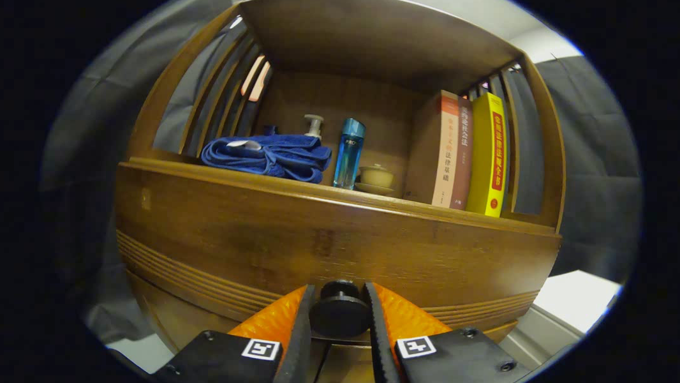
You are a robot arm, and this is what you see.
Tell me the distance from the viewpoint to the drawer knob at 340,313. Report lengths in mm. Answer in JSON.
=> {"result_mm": 103}
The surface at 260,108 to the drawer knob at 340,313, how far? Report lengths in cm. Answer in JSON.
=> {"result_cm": 62.0}
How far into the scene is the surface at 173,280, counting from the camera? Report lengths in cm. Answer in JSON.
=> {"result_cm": 13.2}
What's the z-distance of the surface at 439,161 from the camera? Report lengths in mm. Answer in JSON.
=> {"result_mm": 382}
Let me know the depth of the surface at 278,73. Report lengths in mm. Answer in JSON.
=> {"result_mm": 552}
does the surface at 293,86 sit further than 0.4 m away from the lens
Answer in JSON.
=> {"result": true}
